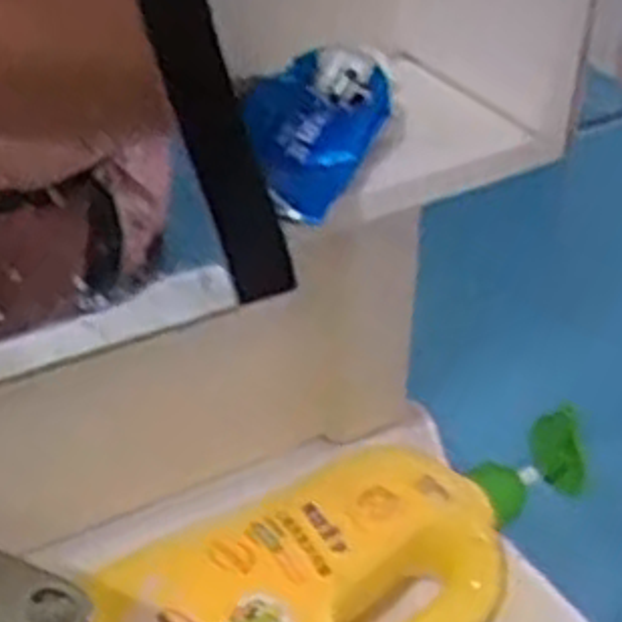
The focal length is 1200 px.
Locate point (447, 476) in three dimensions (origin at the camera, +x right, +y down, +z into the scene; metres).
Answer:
(0.069, 0.084, 0.608)

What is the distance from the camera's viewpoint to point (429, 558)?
0.584 m

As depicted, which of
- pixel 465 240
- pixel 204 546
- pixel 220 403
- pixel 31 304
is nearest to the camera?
pixel 204 546

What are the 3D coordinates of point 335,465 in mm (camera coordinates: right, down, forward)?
(12, 79, 605)

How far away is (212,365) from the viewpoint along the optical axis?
2.100 ft

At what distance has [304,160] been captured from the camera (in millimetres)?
444

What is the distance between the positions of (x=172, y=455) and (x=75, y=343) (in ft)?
0.422

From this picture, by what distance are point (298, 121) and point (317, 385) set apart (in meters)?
0.217

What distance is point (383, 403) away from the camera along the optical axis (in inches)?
25.32

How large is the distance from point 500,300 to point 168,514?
0.317m

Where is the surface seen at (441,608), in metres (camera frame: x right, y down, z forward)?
(0.062, 0.142, 0.567)

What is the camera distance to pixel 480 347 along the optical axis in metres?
0.854

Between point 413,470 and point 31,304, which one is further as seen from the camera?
point 31,304

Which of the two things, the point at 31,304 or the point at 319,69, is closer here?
the point at 319,69

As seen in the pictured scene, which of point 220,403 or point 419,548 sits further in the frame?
point 220,403

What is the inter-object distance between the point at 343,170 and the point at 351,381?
21.5 cm

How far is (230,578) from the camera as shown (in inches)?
21.91

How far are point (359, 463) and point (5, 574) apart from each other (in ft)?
0.705

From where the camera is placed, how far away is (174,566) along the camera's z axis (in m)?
0.562

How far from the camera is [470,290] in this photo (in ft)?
2.693

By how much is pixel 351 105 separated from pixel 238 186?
0.095 m

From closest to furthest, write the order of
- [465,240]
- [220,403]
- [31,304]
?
[220,403], [465,240], [31,304]

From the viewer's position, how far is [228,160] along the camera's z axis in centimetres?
37.7
